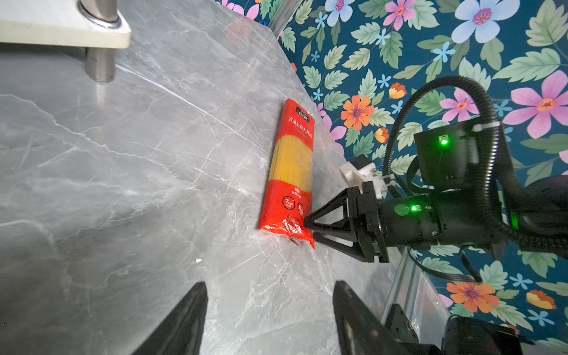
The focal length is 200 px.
The surface at (348,36) and the surface at (314,164) are 0.365 m apart.
The surface at (314,164) sits deeper in the scene than the surface at (348,220), by 0.172 m.
The depth offset of the surface at (100,161) relative to the surface at (101,258) is 0.028 m.
Judging by eye, the surface at (432,255) is 0.515 m from the camera.
Between the surface at (100,161) and the surface at (101,258), the distance is 0.085 m.
The distance separating the surface at (145,255) and the surface at (348,220) is roughly 0.225 m.
The camera sees the surface at (145,255) at a depth of 0.181 m.
The depth of the surface at (348,36) is 0.531 m.
